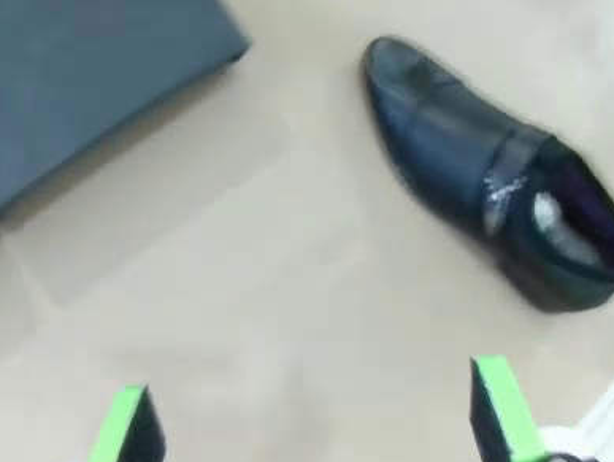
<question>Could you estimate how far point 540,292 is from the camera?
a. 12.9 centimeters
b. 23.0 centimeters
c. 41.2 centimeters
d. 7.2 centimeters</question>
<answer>c.</answer>
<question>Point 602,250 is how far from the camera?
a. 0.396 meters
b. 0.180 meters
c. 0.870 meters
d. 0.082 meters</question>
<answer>a.</answer>
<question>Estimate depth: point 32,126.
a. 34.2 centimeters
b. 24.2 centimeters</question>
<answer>a.</answer>
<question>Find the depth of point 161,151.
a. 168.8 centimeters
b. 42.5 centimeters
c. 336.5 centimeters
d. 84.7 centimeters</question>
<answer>b.</answer>
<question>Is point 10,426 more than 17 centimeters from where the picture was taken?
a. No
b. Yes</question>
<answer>b.</answer>
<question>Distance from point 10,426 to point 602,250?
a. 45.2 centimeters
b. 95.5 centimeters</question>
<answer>a.</answer>
